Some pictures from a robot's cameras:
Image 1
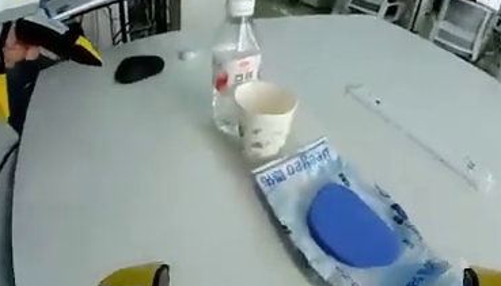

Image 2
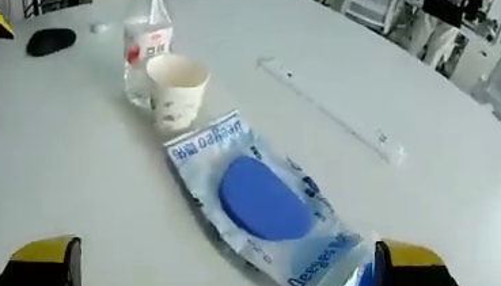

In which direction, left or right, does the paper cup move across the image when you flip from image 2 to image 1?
Right
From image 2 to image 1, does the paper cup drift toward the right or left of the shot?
Right
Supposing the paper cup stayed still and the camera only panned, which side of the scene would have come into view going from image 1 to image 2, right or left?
Right
